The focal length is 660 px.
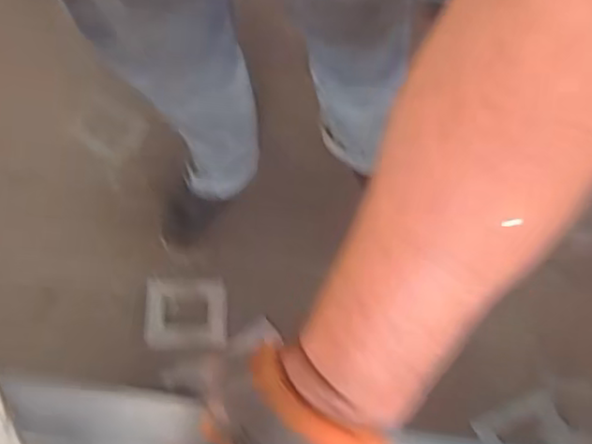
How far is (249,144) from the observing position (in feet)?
3.859

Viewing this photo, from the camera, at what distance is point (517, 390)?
1.176 meters

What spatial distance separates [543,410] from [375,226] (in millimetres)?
950

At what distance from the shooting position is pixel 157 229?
123.7cm

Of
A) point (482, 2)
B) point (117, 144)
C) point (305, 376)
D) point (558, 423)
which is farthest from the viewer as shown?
point (117, 144)

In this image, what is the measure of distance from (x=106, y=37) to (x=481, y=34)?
2.181ft

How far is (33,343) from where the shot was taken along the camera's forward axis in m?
1.142

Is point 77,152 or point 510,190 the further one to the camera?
point 77,152

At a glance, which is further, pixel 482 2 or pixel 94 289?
pixel 94 289

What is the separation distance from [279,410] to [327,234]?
34.09 inches

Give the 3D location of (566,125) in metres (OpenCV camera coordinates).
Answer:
(0.102, -0.037, 0.253)

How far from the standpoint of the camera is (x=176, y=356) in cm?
115.6

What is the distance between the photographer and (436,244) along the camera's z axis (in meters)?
0.298

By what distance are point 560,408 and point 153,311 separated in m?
0.726

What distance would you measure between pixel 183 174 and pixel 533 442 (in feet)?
2.512

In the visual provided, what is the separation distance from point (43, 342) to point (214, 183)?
411 mm

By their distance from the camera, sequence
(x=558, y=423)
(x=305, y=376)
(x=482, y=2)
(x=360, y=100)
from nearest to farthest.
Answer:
(x=482, y=2) < (x=305, y=376) < (x=360, y=100) < (x=558, y=423)

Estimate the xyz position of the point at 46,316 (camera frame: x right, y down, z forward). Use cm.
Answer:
(-44.9, 17.0, 117.1)

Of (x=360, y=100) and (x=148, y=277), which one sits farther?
(x=148, y=277)

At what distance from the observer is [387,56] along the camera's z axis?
34.49 inches

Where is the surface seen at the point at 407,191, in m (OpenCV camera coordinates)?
(0.050, -0.014, 0.300)

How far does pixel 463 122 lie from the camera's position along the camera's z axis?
270mm

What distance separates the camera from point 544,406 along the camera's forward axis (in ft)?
3.754
